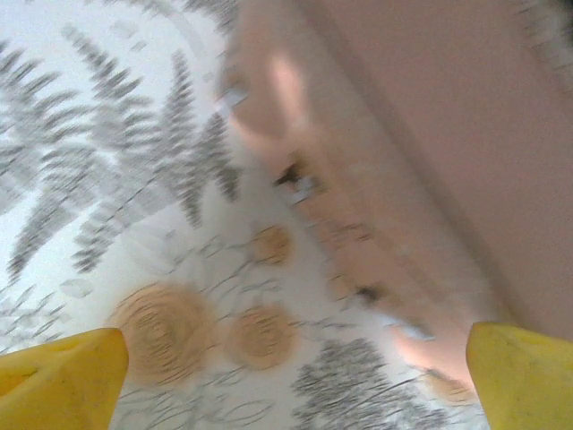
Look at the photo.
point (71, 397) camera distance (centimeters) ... 7.3
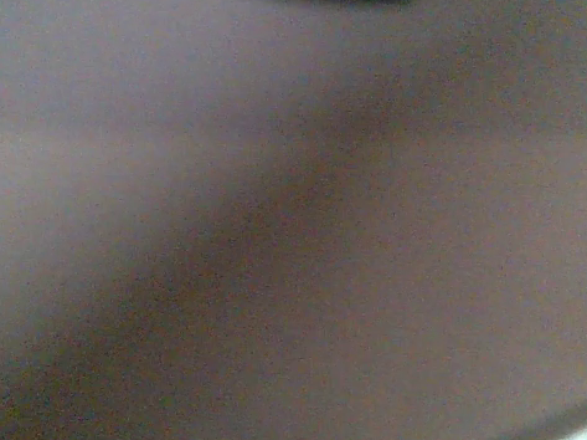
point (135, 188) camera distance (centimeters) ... 9.2
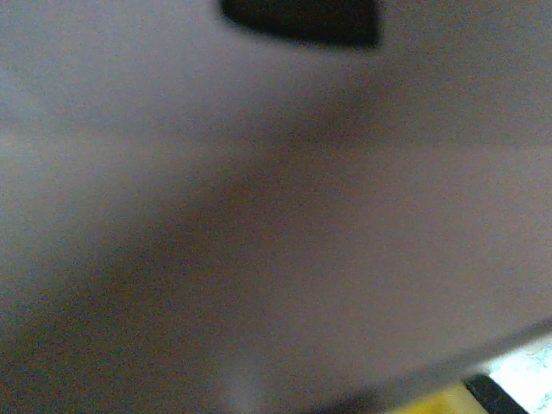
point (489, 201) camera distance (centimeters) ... 10.9
